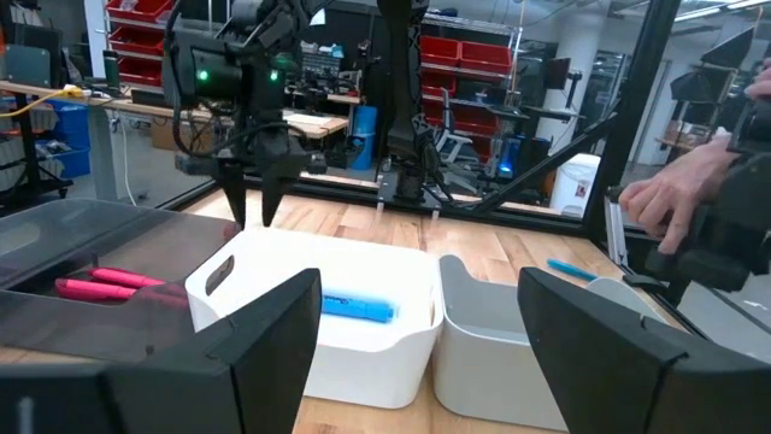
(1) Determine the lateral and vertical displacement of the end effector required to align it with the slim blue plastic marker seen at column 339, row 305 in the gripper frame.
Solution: 0.062 m left / 0.164 m down
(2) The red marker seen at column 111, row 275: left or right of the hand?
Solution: Left
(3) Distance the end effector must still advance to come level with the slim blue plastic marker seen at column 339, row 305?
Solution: 0.251 m
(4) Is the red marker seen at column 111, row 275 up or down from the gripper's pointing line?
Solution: Down
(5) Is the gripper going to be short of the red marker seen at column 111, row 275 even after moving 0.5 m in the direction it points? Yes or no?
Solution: No
